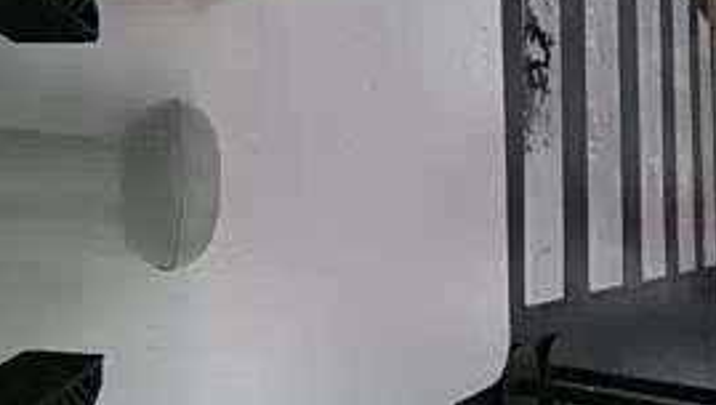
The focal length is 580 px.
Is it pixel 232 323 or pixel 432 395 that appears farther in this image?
pixel 432 395

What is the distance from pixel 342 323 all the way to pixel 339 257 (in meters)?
0.043

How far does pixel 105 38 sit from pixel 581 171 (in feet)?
9.491

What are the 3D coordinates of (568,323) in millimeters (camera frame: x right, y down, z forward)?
(952, 554, 2720)

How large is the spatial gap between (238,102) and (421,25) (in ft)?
0.661

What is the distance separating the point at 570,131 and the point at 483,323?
2488mm

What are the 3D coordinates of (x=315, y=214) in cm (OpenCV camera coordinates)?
(-2.7, 0.7, 35.8)

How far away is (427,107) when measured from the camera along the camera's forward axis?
45.8 cm

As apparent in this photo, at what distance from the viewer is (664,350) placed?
3.972 meters

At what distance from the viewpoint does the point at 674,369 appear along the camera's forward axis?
4.202 m

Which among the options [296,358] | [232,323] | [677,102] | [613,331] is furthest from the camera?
[677,102]

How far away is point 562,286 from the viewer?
267.4cm

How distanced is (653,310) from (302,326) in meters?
4.003

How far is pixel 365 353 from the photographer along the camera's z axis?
1.287ft

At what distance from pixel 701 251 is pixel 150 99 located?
5.589m

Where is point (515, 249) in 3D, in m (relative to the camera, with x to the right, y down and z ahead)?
(0.609, 0.183, 2.322)

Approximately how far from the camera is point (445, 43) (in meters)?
0.482

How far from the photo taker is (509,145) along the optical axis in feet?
7.549

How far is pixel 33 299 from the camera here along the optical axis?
0.744 feet

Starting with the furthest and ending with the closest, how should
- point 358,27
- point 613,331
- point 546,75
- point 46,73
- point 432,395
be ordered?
point 613,331 > point 546,75 > point 432,395 > point 358,27 > point 46,73

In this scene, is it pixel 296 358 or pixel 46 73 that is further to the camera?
pixel 296 358

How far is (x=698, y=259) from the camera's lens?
4.935 meters

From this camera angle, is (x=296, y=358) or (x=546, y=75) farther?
(x=546, y=75)
